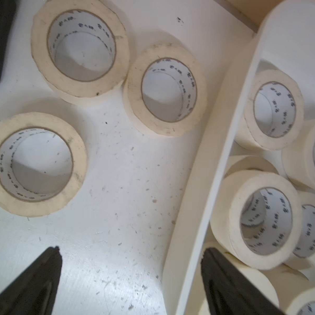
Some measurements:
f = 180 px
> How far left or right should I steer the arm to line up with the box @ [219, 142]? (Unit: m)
0.100 metres to the right
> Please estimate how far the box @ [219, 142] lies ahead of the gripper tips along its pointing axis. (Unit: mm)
123 millimetres
